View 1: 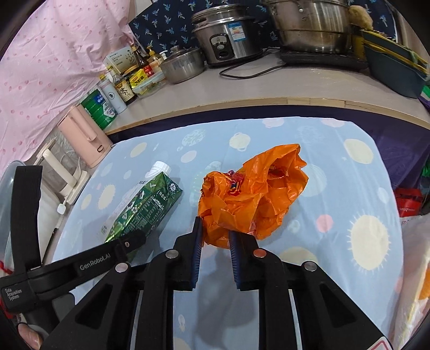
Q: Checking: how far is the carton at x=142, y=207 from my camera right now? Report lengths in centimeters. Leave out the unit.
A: 18
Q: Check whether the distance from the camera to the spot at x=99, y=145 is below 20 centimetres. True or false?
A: False
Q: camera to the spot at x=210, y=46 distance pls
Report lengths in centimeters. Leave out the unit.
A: 46
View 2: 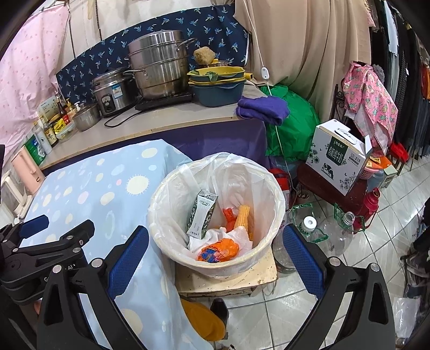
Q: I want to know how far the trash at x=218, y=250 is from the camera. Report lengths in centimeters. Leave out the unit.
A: 33
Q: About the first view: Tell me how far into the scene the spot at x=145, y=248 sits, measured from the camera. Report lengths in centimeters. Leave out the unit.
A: 20
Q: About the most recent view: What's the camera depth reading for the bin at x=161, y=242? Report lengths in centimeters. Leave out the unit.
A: 25
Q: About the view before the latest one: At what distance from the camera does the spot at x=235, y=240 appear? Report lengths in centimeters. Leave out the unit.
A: 9
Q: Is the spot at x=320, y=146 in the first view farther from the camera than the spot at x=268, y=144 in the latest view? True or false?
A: False
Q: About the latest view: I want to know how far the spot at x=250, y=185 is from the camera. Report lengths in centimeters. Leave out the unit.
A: 37
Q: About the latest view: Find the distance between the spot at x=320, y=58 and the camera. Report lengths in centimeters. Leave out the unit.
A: 61
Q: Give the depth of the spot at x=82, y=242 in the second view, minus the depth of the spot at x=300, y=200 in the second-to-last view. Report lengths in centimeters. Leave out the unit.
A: -6
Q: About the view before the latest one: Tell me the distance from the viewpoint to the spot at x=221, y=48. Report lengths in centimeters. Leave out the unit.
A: 44
